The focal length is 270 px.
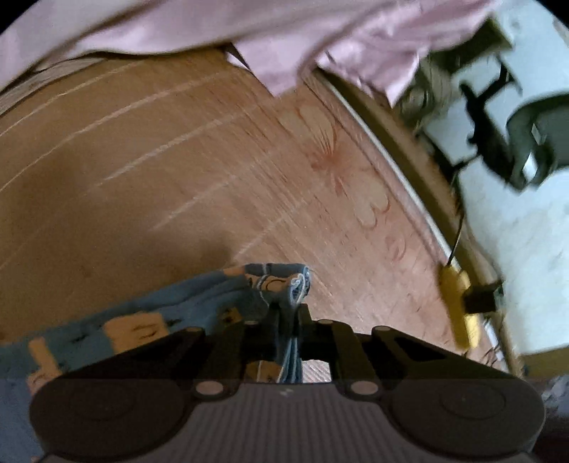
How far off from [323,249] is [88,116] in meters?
0.285

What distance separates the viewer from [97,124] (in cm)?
18.2

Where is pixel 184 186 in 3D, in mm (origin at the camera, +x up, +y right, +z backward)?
(55, -93, -217)

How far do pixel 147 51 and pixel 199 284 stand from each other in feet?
0.881

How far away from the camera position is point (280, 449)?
0.131ft

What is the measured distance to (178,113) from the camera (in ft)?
0.758

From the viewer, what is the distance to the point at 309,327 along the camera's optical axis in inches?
4.14

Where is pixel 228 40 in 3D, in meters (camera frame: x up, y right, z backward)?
(0.257, -0.076, -0.245)

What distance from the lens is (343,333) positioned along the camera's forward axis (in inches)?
3.66

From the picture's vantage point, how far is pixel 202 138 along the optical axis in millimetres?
239

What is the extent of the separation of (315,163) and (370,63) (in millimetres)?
252

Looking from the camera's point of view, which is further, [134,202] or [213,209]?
[213,209]

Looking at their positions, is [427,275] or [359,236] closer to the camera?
[359,236]

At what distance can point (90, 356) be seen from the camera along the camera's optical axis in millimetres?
128

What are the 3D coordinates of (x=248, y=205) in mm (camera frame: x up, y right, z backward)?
(40, -38, -245)

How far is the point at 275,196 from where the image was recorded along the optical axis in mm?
264

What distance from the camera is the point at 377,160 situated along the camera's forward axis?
15.20 inches

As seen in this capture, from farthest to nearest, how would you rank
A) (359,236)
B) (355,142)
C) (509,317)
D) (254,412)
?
(509,317), (355,142), (359,236), (254,412)

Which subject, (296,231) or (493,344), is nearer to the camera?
(296,231)

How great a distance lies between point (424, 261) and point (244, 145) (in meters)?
0.315

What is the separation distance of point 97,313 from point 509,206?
2.183 m

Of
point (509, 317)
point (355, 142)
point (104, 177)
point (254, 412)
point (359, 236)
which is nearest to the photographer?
point (254, 412)

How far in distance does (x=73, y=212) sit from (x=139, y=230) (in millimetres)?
63
